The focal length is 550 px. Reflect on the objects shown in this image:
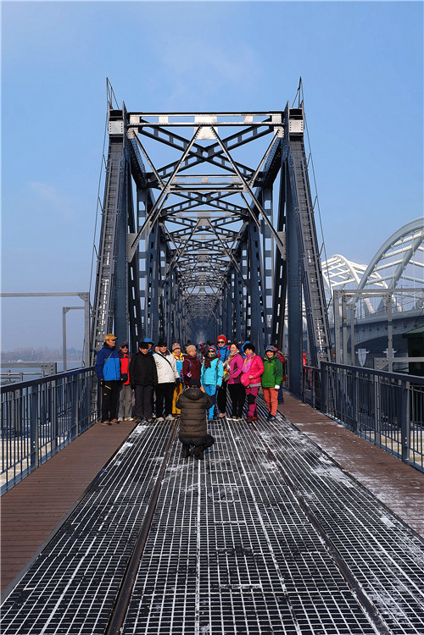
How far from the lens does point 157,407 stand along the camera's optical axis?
1188cm

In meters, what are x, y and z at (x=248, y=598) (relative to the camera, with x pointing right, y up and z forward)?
(0.25, -1.89, 3.69)

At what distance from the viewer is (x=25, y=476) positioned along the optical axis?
7.14m

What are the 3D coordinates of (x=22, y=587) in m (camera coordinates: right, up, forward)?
(-1.35, -1.92, 3.92)

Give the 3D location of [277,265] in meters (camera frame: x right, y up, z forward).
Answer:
(2.20, 1.75, 18.42)

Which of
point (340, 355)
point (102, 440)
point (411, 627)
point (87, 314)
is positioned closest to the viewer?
point (411, 627)

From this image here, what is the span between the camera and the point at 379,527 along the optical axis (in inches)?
196

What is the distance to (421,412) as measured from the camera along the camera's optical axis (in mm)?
8758

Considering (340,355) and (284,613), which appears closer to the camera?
(284,613)

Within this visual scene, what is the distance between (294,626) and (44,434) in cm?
580

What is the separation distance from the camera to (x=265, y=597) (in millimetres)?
3689

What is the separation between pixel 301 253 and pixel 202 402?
23.3ft

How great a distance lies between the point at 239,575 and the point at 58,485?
3.30m

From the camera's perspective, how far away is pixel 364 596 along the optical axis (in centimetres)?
372

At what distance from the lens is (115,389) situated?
11.4 m

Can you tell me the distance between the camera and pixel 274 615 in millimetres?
3477

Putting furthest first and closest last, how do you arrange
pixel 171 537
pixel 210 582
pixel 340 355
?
pixel 340 355, pixel 171 537, pixel 210 582

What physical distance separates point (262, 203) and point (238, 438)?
569 inches

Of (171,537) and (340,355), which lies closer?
(171,537)

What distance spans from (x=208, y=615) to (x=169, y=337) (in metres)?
38.1

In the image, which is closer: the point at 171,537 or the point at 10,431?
the point at 171,537

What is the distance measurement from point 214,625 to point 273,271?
16.1 m

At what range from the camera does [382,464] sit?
7.48m
